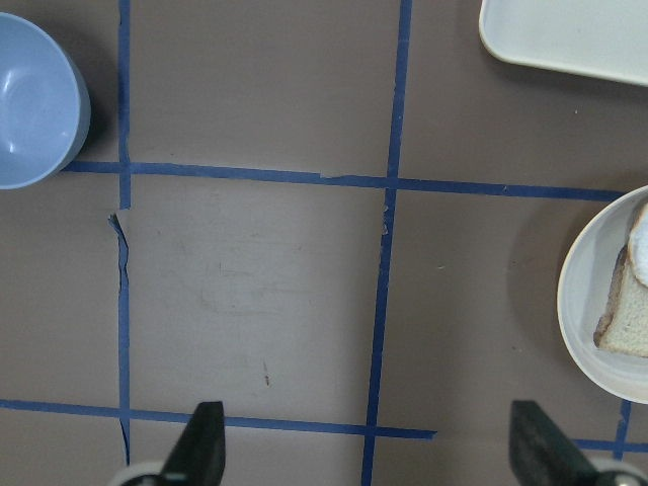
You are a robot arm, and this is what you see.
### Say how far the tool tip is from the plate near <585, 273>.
Approx. 0.341 metres.

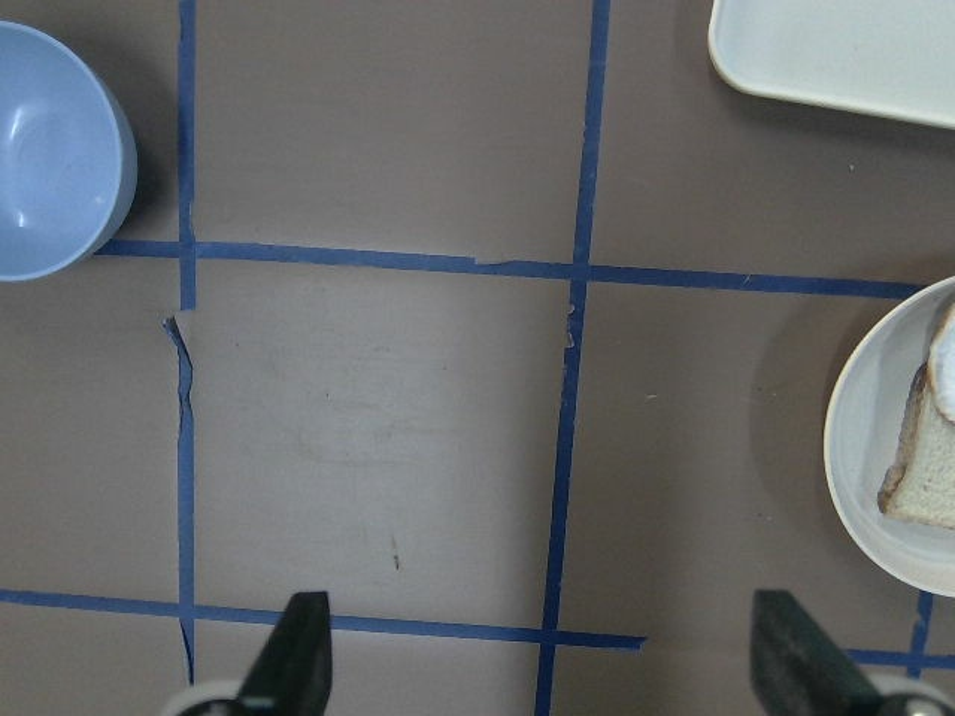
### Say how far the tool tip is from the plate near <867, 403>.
Approx. 0.343 metres.

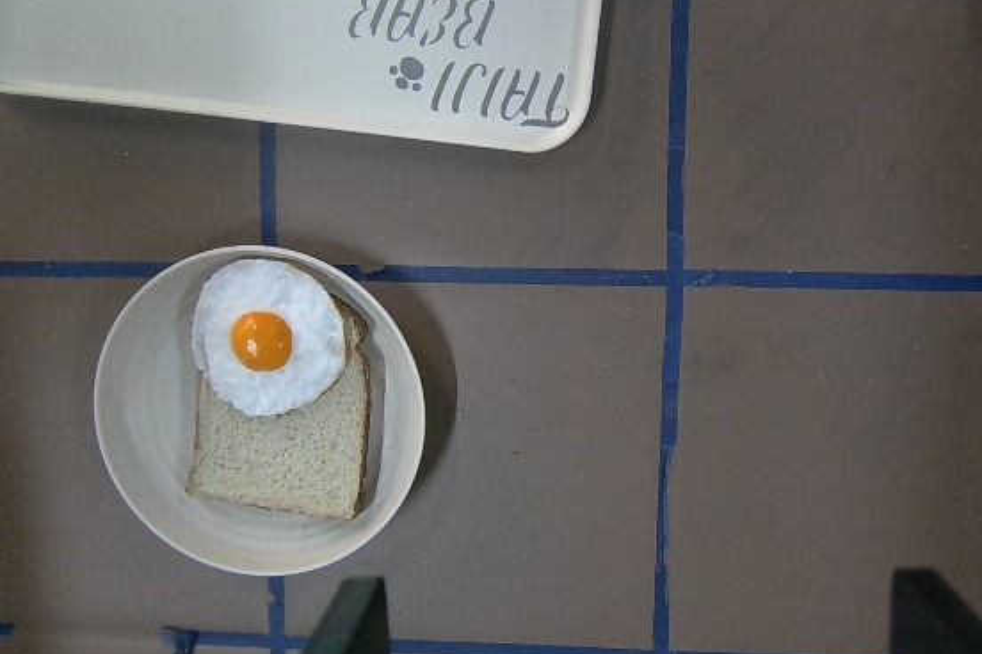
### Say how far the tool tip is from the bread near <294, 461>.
Approx. 0.383 metres.

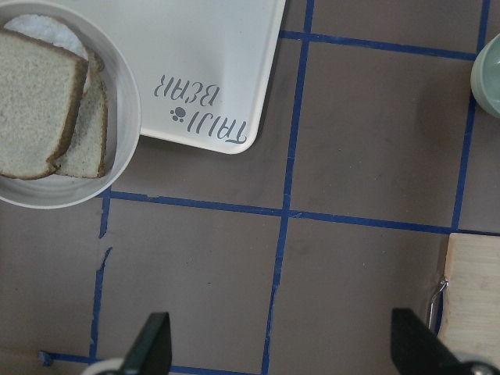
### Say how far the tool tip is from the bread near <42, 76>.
Approx. 0.284 metres.

